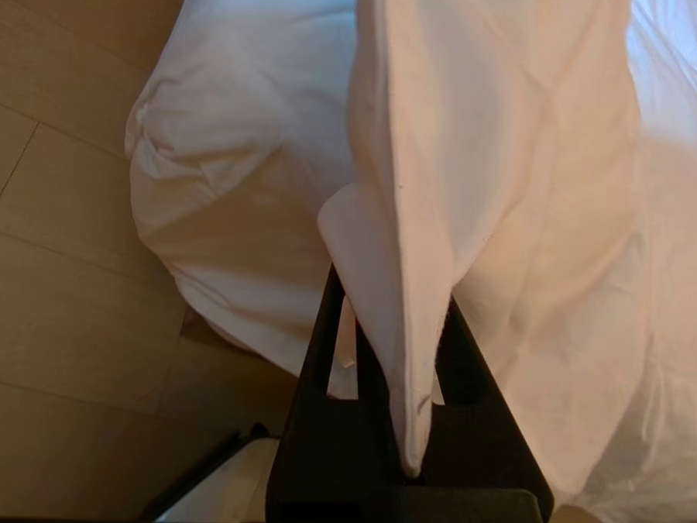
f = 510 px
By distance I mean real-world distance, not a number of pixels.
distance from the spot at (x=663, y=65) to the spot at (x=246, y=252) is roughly 658 mm
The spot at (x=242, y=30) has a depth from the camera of 349 mm.
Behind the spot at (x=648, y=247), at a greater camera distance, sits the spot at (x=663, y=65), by 209 mm.
